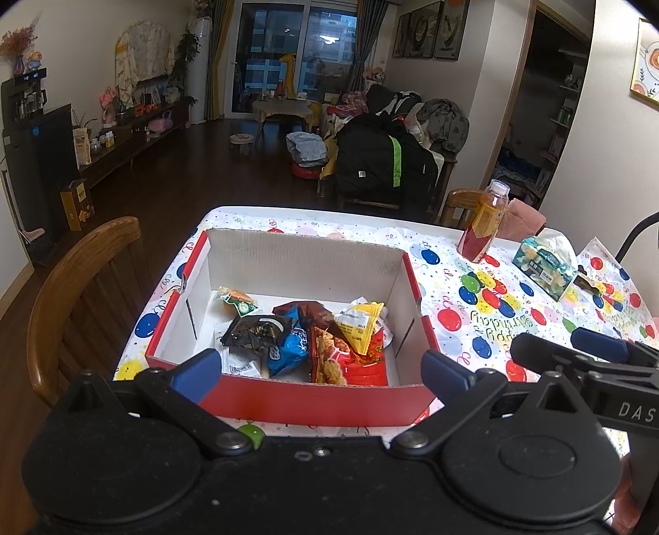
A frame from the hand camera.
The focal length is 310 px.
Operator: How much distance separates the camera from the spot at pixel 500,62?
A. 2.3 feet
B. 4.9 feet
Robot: B. 4.9 feet
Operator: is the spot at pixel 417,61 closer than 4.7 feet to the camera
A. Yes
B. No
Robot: B. No
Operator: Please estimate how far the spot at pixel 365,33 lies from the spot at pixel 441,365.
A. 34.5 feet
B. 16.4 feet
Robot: B. 16.4 feet
